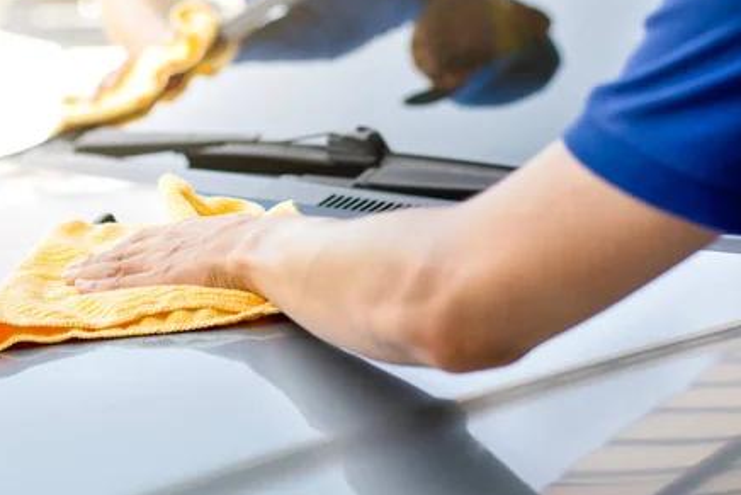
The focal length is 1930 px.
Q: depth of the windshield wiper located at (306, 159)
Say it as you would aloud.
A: Two hundred two centimetres.
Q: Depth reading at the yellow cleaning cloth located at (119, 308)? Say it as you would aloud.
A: One hundred sixty centimetres.
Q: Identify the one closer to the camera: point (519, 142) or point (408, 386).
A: Point (408, 386).
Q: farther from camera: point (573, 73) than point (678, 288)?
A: Yes.
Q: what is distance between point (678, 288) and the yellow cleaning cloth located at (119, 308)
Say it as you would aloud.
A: Forty-six centimetres.
